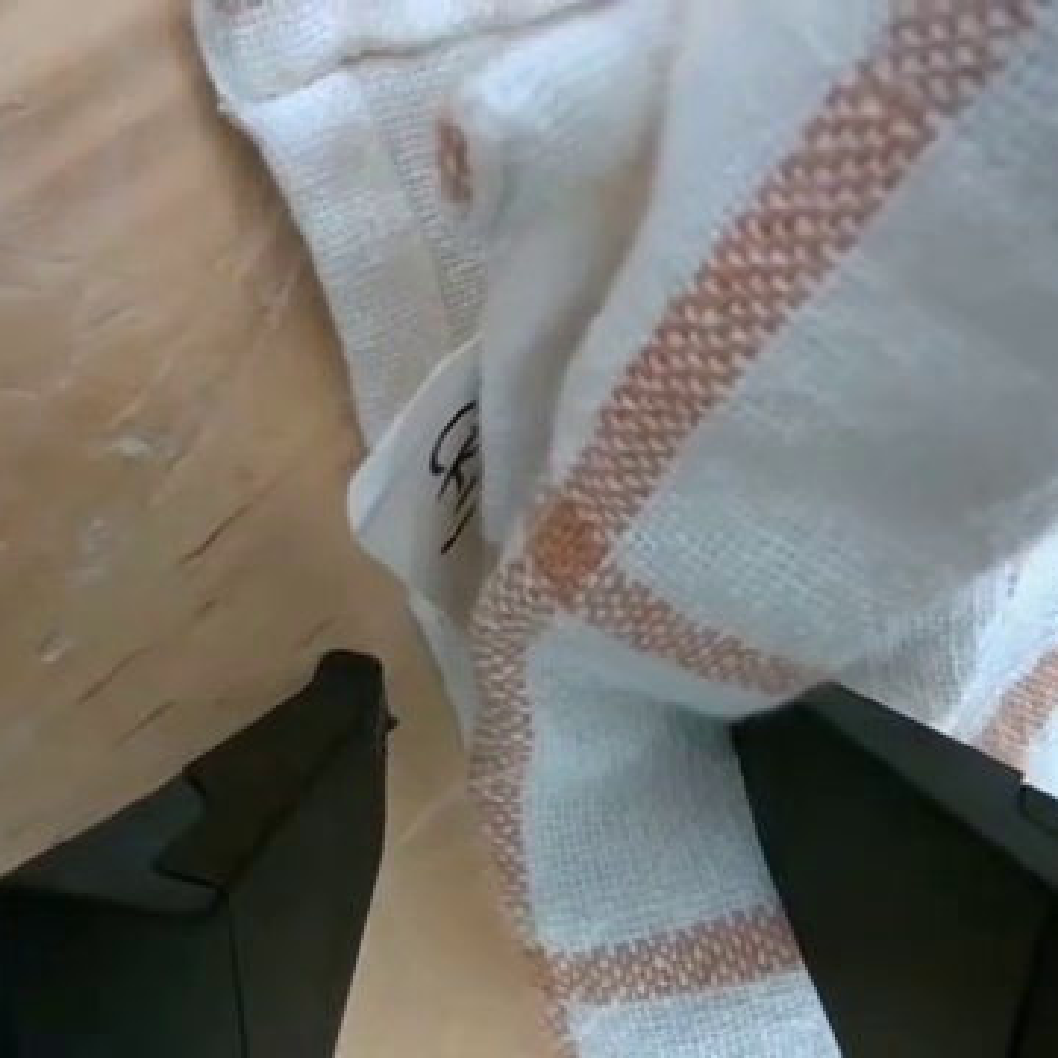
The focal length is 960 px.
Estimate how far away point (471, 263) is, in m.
0.098
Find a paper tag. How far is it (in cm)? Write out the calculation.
Location: (418, 474)
Edge pixels: (350, 488), (479, 482)
Apparent size = sqrt((479 - 350)^2 + (488 - 482)^2) = 129 px
Physical size ≈ 1.4 cm
Distance = focal length * physical size / apparent size = 960 * 1.4 / 129 = 10.4 cm
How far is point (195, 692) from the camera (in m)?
0.096
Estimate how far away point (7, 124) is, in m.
0.083
